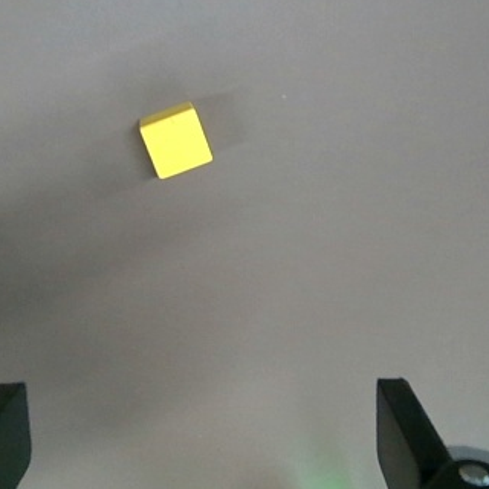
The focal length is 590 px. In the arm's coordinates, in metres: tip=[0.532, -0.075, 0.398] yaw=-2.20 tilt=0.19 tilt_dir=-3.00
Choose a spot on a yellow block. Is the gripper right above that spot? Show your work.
Yellow block: at (171, 132)
Spot straight below the gripper: (168, 141)
Offset right in the picture ≈ 0.004 m
Offset up in the picture ≈ 0.009 m
Picture right, in the arm's axes = (cos(yaw), sin(yaw)) = (cos(-2.20), sin(-2.20)) = (-0.589, -0.808)
Picture up, in the arm's axes = (-sin(yaw), cos(yaw)) = (0.808, -0.589)
Move = offset right × picture right + offset up × picture up = 0.004 × (-0.589, -0.808) + 0.009 × (0.808, -0.589) = (0.005, -0.009) m
New position = tip + move = (0.532, -0.075) + (0.005, -0.009) = (0.537, -0.084) m
Length of the move = √(0.005² + (-0.009)²) = 0.010 m
Lined up (within 0.02 m)? 0.010 < 0.02, so yes
